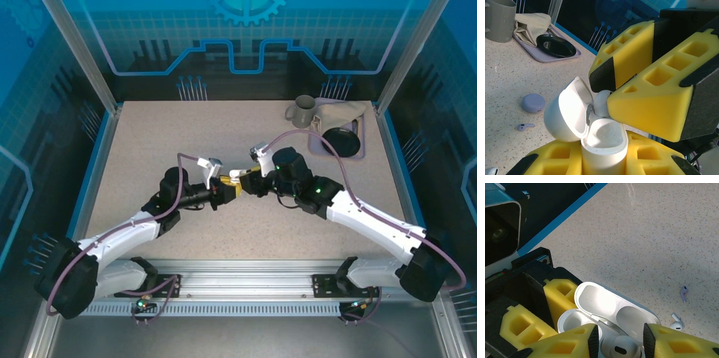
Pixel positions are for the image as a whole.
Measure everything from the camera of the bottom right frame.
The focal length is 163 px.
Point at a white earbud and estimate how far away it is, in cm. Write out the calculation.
Position in the image: (621, 349)
Edges: (601, 350), (640, 350)
Size in pixels = 640 - 601 = 39 px
Actual size ≈ 2.3 cm
Distance = focal length · actual size / size in pixels = 163 · 2.3 / 39 = 9.6 cm
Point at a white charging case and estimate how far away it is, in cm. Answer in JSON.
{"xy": [610, 302], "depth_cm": 10.4}
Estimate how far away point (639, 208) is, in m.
0.510
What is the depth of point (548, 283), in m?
0.122
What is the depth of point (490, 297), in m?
0.108
